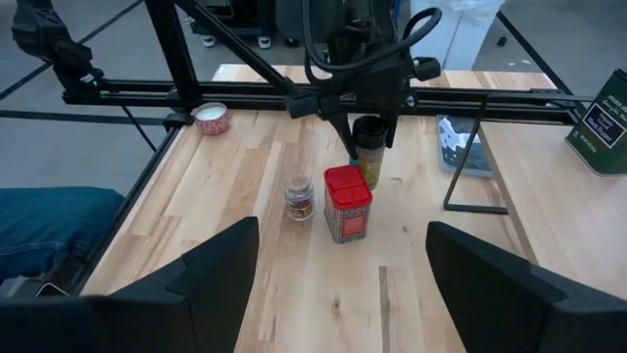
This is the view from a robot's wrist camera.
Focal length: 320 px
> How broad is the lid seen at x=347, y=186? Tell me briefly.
46mm or so.
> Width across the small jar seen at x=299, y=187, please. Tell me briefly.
That'd be about 38mm.
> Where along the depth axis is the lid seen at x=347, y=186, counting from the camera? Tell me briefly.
The depth is 385mm.
